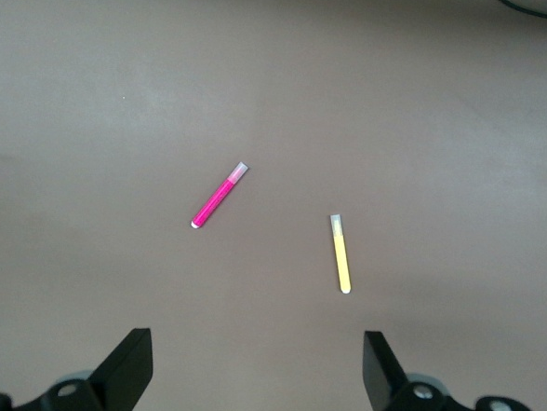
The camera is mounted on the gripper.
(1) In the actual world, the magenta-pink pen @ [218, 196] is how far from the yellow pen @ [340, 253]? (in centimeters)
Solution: 22.1 centimetres
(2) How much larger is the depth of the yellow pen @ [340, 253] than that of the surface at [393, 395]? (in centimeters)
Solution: 48.3 centimetres
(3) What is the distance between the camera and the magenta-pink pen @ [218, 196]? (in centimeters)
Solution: 59.1 centimetres
